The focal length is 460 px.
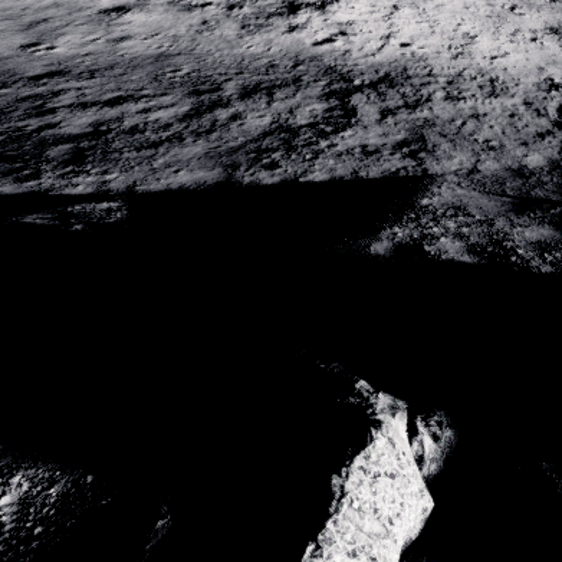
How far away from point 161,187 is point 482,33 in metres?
21.2

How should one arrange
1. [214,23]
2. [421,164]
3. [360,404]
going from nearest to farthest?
1. [360,404]
2. [421,164]
3. [214,23]

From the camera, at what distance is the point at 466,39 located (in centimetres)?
2123

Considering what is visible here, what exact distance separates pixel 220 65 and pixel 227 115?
4.26 m

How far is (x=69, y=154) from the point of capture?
9.47 m

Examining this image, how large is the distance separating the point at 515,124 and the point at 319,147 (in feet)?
20.9

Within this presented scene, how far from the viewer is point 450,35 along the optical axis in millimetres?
21421

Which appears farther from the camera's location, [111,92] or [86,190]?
[111,92]

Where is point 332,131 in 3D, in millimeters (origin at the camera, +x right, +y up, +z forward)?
(1332, 3608, 11463)

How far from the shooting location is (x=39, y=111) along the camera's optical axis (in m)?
11.8

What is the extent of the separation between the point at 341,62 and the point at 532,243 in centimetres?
1309

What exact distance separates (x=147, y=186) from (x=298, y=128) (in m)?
4.73

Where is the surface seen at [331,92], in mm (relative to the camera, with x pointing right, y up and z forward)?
(1578, 5511, 13989)

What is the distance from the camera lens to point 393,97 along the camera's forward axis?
1410cm

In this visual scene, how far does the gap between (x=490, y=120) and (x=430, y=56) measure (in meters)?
7.07

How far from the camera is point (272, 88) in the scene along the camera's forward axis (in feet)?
45.7

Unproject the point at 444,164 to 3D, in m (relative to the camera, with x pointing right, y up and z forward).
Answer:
(3.63, 2.54, 9.93)

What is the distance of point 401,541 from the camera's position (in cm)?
112

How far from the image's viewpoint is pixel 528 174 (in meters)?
9.48

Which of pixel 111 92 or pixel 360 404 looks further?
pixel 111 92

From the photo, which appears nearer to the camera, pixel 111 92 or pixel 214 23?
pixel 111 92

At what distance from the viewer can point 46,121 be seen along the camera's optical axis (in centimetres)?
1129

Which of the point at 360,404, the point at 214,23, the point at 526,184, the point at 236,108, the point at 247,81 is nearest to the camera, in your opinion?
the point at 360,404
